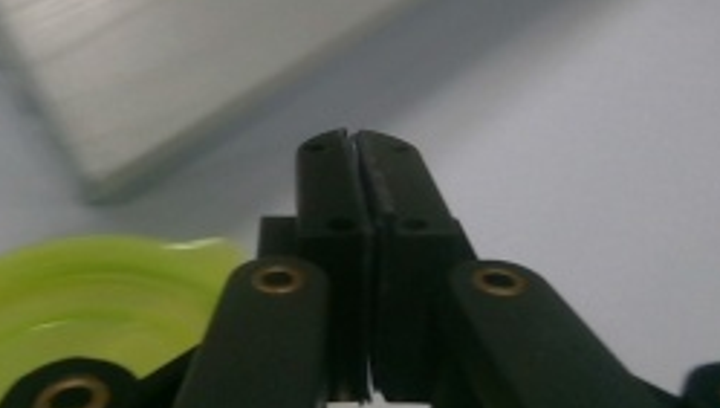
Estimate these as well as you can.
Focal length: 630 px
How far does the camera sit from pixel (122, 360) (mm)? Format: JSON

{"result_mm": 188}

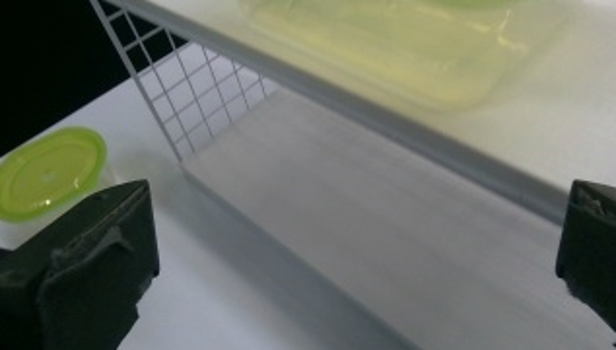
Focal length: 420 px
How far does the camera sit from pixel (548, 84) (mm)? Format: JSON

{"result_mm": 141}

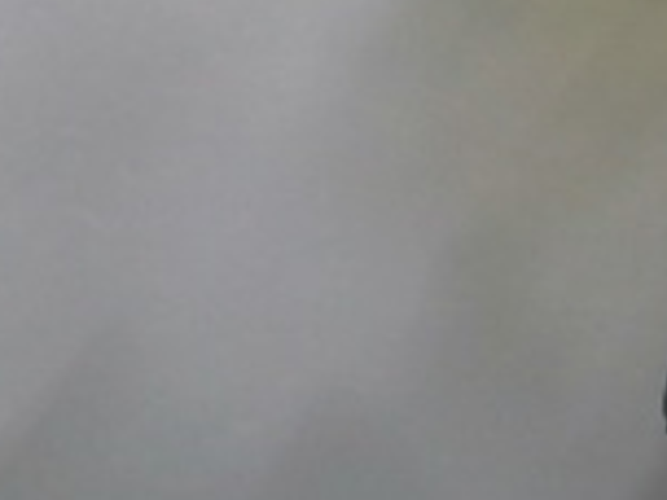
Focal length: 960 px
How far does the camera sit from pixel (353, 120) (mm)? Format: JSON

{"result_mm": 156}

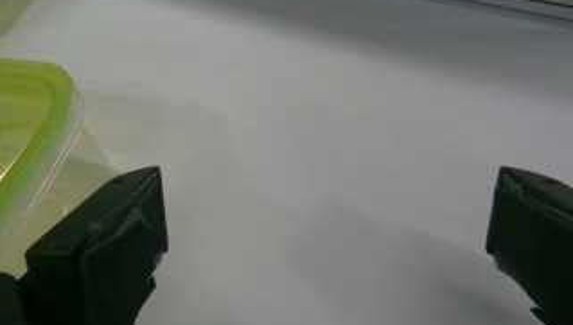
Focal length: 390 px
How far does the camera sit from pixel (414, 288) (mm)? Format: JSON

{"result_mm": 119}

